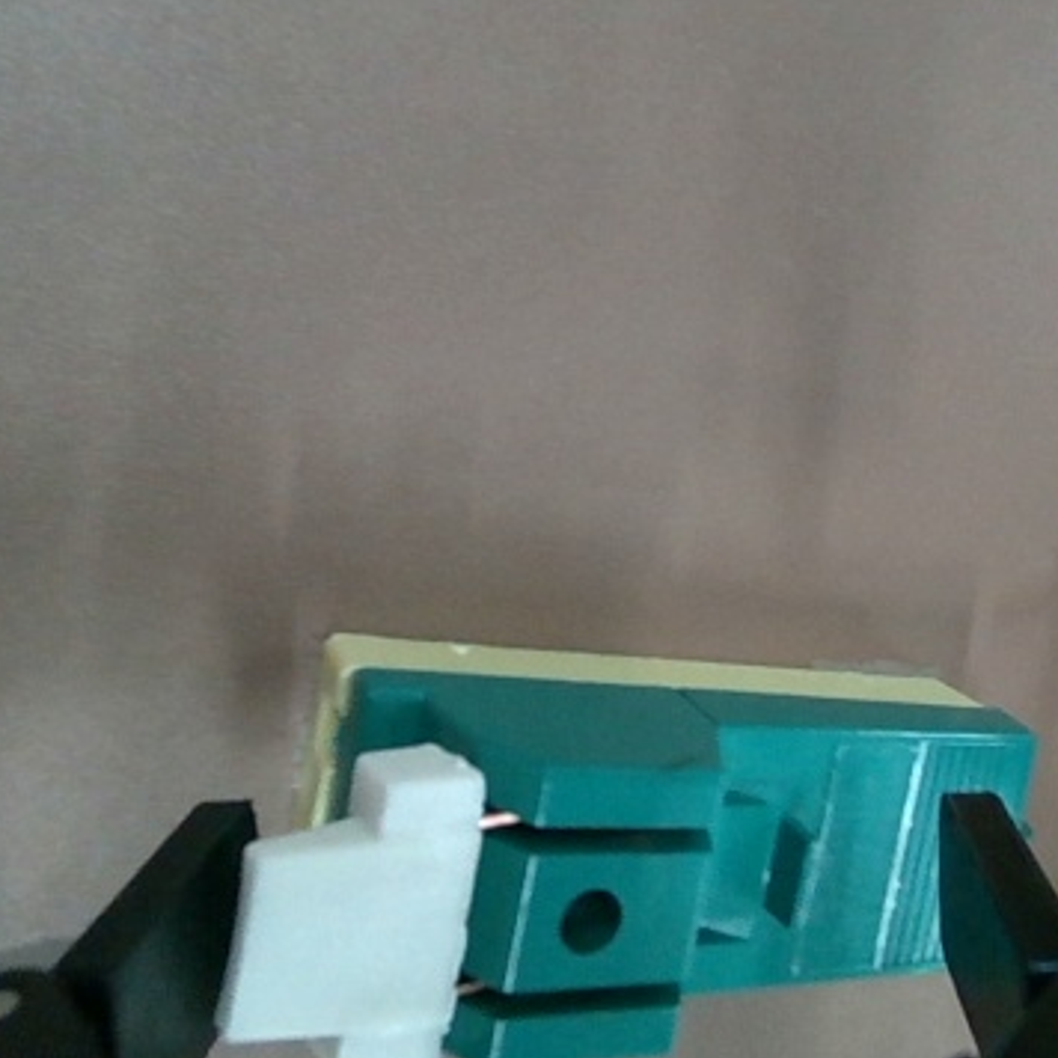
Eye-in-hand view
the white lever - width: 2.6 cm.
